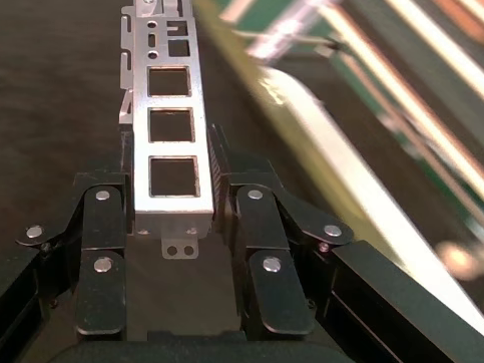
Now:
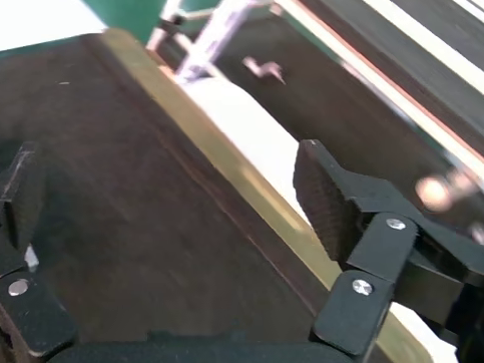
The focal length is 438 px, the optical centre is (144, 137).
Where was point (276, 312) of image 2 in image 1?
hidden
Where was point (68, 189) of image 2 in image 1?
hidden
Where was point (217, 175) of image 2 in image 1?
[282, 150]
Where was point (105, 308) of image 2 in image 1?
hidden
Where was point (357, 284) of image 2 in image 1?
on the gripper
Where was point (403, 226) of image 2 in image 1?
on the gripper
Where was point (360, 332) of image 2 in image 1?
on the gripper
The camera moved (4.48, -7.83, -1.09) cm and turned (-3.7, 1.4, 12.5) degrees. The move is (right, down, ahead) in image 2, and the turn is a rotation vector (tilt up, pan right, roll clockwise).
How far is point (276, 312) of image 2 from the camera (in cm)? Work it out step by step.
Same point in image 1: hidden, so can't triangulate
Depth by eye ≈ 35.6 cm
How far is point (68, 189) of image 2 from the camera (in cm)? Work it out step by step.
Same point in image 1: hidden, so can't triangulate
Depth by eye ≈ 35.1 cm
